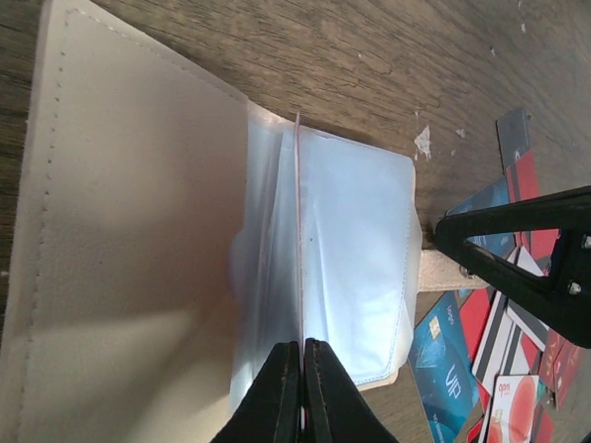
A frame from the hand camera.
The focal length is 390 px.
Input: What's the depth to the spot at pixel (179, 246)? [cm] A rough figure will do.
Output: About 11 centimetres.
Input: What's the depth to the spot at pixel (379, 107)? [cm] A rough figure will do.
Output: About 18 centimetres.
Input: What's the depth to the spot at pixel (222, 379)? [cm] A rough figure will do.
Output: About 12 centimetres.
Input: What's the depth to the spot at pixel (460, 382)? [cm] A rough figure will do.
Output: About 23 centimetres.
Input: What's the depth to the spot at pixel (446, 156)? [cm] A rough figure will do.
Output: About 22 centimetres.
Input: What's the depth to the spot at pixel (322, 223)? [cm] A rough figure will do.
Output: About 14 centimetres.
